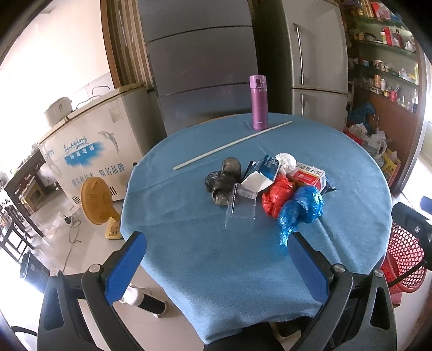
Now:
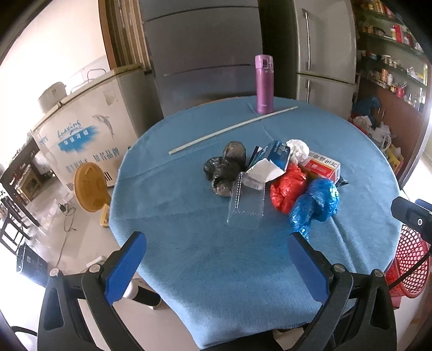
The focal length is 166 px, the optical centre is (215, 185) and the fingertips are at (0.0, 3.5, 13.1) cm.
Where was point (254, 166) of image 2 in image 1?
[247, 178]
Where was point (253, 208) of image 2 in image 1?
[247, 214]
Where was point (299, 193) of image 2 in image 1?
[286, 199]
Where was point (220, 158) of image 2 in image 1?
[219, 172]
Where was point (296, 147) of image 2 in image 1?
[283, 160]
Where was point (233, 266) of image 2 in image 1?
[230, 264]
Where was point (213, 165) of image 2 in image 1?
[212, 179]
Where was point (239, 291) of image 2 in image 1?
[236, 283]
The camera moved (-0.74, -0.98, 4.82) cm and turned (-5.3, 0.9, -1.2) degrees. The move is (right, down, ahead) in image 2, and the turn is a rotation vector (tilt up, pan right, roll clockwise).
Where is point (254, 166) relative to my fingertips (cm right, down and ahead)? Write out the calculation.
Same point in image 1: (247, 178)
Lens distortion: small
Corrected for the turn = (247, 178) rotated by (5.3, -0.9, 1.2) degrees = (245, 163)
Disparity in x = 245 - 254 = -9 px, too small to triangulate
Estimated depth: about 27.6 cm
Right of the camera: about 6.7 cm
Down from the camera: about -3.2 cm
Offset = (right, down, depth) - fingertips = (6.7, -3.2, 27.6) - (0.0, 3.5, 13.1) = (6.7, -6.7, 14.5) cm
Between the fingers? no
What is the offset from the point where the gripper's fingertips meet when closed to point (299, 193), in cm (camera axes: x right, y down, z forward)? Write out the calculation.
Same point in image 1: (286, 199)
Lens distortion: too large to triangulate
Estimated depth: about 24.1 cm
Right of the camera: about 13.4 cm
Down from the camera: about 1.3 cm
Offset = (right, down, depth) - fingertips = (13.4, 1.3, 24.1) - (0.0, 3.5, 13.1) = (13.4, -2.2, 11.0) cm
Between the fingers? no
